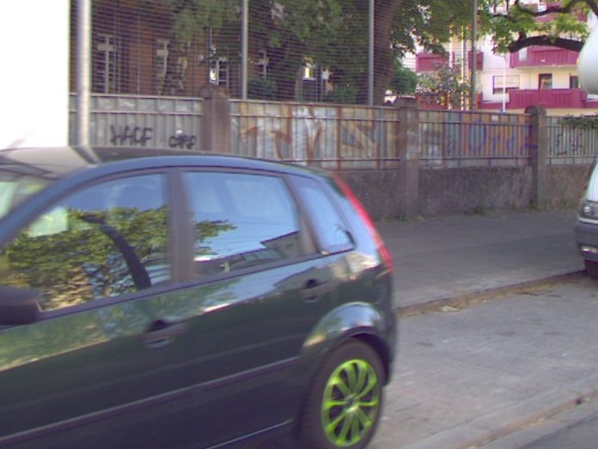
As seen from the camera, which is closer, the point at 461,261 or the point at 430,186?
the point at 461,261

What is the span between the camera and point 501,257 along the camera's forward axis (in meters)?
9.98

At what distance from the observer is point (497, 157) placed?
15346 mm

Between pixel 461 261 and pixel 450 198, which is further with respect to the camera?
pixel 450 198

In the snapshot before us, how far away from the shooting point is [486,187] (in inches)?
590

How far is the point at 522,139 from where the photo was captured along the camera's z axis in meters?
15.9

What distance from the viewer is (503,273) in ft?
29.4

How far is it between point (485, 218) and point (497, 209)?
56.7 inches

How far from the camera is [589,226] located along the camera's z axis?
898 centimetres

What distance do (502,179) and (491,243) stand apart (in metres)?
4.71

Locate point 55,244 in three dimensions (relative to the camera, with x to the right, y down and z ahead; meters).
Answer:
(-1.23, 0.10, 4.21)

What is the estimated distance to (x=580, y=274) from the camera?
31.5ft

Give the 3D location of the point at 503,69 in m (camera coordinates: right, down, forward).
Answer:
(14.26, -10.63, 61.38)

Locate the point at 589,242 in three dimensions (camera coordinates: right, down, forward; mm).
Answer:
(2921, 156, 9095)

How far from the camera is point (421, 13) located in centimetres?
2561

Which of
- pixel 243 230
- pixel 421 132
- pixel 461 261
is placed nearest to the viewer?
pixel 243 230

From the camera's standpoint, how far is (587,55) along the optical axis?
953 cm

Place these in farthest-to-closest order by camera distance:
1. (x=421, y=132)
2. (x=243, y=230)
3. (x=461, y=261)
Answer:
(x=421, y=132), (x=461, y=261), (x=243, y=230)

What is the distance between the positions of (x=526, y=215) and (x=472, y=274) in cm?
601

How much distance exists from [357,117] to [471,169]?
2932 mm

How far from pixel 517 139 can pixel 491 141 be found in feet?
2.83

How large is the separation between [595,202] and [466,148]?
569cm

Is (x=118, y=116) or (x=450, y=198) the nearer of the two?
(x=118, y=116)
